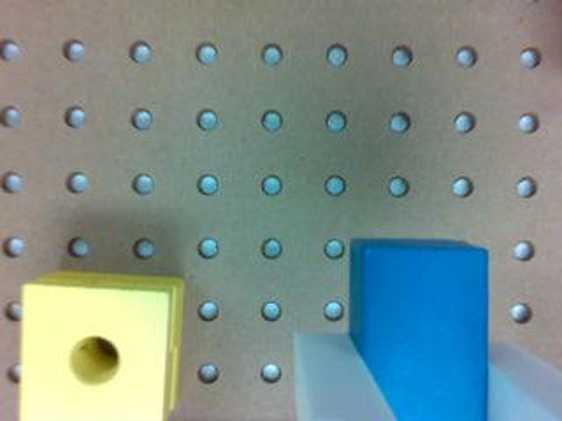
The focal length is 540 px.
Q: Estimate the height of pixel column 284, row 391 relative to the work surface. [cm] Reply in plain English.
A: It's 0.0 cm up.
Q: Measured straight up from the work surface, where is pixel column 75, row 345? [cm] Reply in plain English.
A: It's 2.7 cm up.
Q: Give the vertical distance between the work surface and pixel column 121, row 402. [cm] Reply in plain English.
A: Its height is 2.9 cm.
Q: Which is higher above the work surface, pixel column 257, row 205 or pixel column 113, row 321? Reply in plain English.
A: It's pixel column 113, row 321.
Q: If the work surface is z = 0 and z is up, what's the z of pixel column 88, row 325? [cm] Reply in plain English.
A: It's 2.9 cm up.
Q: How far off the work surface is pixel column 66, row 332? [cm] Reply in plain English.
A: It's 2.9 cm up.
